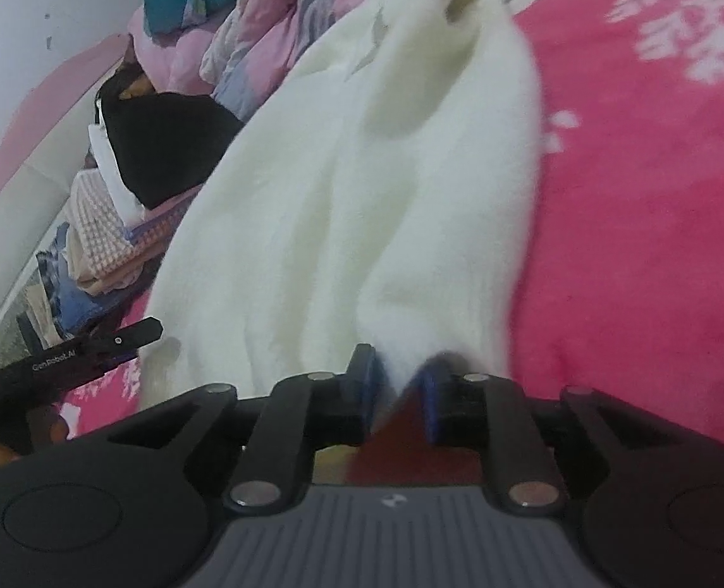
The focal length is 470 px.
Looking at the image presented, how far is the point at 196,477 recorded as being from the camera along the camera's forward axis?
67 mm

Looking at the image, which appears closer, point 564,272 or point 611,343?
point 611,343

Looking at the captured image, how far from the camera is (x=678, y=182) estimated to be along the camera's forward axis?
14.0 centimetres

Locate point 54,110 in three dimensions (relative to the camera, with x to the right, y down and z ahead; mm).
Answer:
(-1072, -596, 1275)

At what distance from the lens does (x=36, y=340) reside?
2.577 ft

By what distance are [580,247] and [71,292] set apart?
82.5 cm

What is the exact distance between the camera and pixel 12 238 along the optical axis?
41.86 inches

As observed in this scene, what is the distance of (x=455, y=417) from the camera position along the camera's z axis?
0.089 metres

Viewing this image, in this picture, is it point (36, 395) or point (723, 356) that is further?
point (36, 395)

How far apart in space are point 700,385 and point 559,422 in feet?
0.208

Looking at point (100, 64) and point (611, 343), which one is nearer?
point (611, 343)

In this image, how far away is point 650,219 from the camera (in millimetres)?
144

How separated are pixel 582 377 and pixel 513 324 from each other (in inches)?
1.39

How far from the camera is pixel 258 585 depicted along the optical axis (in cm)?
4.4

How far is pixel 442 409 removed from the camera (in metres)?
0.091

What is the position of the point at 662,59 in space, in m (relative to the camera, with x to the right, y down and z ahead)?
(0.142, -0.109, 0.169)

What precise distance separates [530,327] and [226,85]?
31.03 inches
